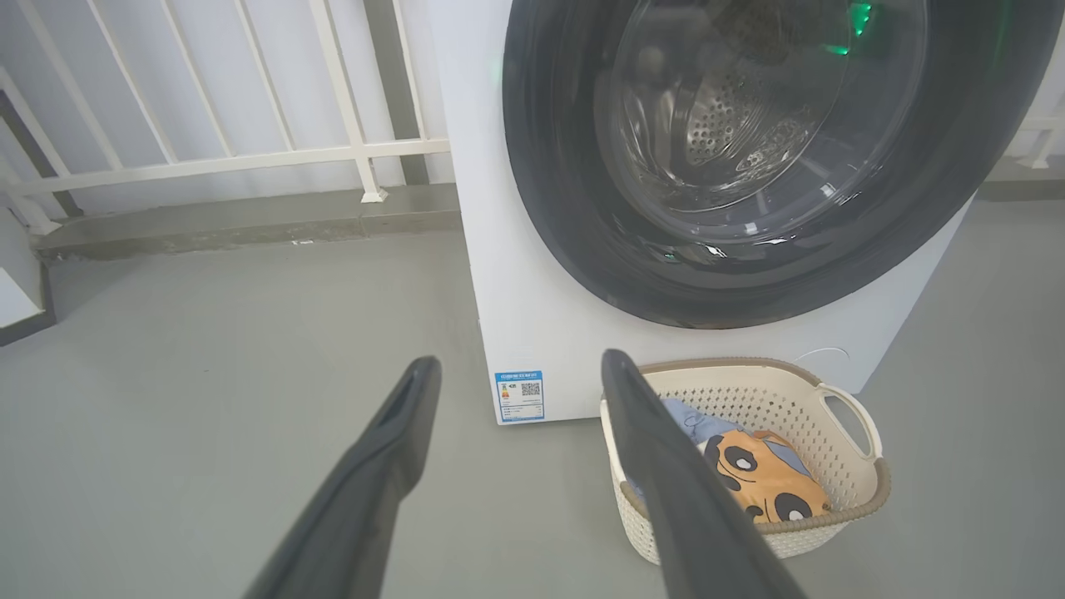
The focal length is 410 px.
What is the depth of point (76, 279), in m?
1.090
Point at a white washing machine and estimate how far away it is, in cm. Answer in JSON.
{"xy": [726, 155], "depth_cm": 45.0}
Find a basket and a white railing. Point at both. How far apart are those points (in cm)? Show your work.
Basket: pixel (755, 392), depth ≈ 55.9 cm
White railing: pixel (360, 150), depth ≈ 113.8 cm
Offset in the image plane ≈ 93.9 cm
Depth offset = 113.8 − 55.9 = 57.9 cm
Straight-line distance = √(offset in the image plane² + depth offset²) = √(93.9² + 57.9²) = 110.3 cm
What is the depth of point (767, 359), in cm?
54.5
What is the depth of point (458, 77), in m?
0.351
